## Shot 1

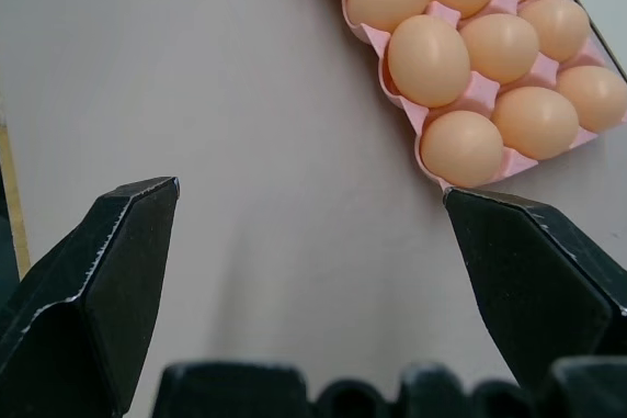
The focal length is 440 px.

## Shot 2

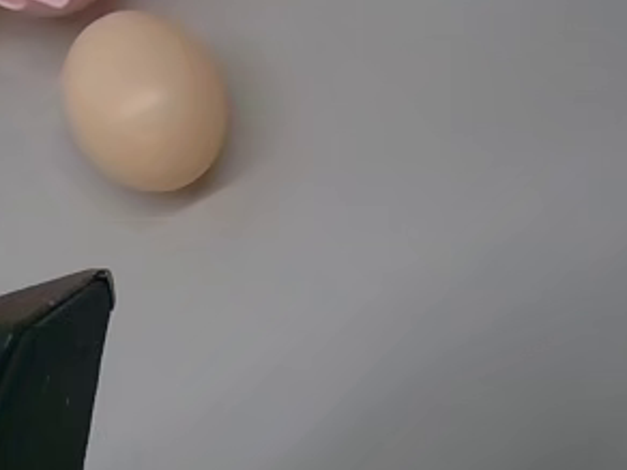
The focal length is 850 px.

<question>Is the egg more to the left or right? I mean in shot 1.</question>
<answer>Right</answer>
